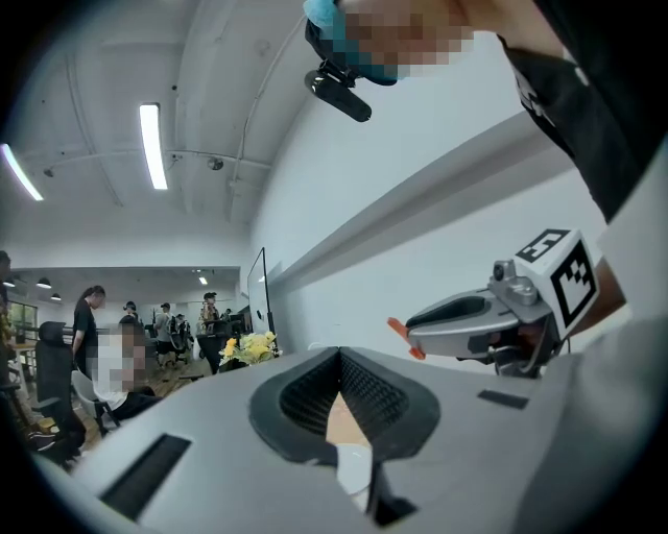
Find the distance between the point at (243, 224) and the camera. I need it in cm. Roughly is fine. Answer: Somewhere near 297 cm.
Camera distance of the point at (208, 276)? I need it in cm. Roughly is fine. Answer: Around 448 cm.
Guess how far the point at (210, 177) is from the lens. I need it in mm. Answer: I'd estimate 1821 mm.
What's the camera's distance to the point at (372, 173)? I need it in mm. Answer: About 578 mm.
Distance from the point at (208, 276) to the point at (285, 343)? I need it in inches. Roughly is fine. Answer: I'd say 179 in.
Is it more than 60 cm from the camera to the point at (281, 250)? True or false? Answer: True
